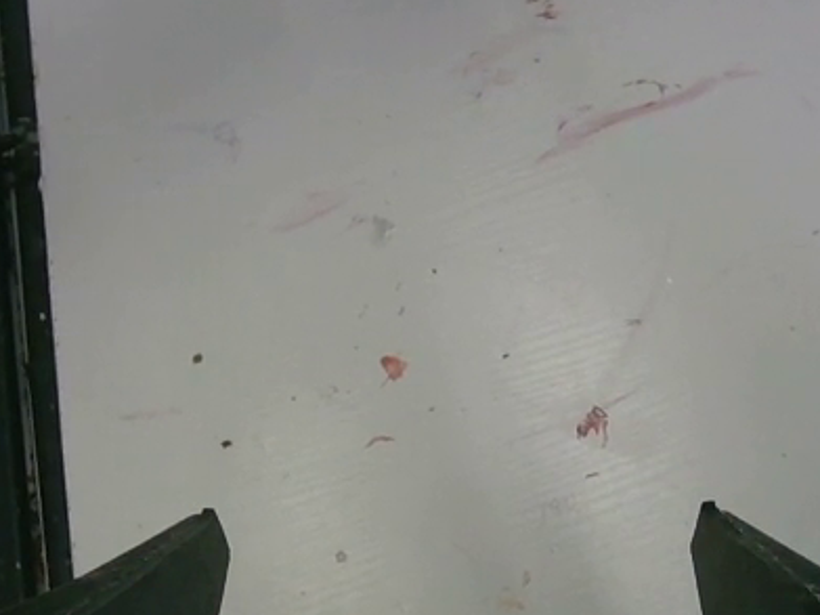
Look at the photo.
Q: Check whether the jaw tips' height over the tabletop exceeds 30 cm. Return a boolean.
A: false
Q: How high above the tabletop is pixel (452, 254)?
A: It's 0.0 cm up.
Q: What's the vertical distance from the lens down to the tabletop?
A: The camera is at 32.3 cm.
